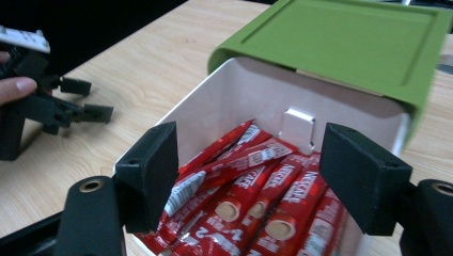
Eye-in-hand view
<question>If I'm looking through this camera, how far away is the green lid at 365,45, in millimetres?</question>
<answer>168 millimetres.</answer>
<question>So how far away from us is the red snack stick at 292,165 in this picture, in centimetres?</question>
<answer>18.8 centimetres.</answer>
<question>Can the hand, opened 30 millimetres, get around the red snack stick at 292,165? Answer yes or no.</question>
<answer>Yes.</answer>
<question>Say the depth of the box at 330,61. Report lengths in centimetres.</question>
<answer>16.0 centimetres.</answer>
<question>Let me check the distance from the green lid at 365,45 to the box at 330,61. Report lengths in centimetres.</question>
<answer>3.4 centimetres.</answer>
